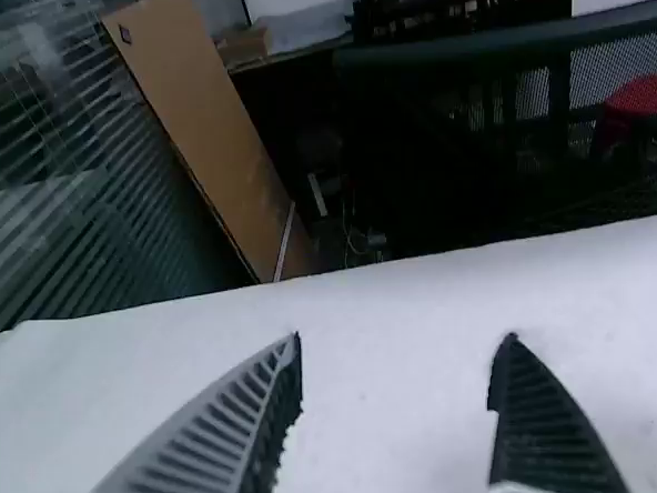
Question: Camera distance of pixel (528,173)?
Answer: about 640 millimetres

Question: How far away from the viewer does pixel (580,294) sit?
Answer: about 416 millimetres

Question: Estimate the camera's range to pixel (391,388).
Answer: about 389 millimetres

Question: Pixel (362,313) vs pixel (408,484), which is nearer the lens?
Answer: pixel (408,484)

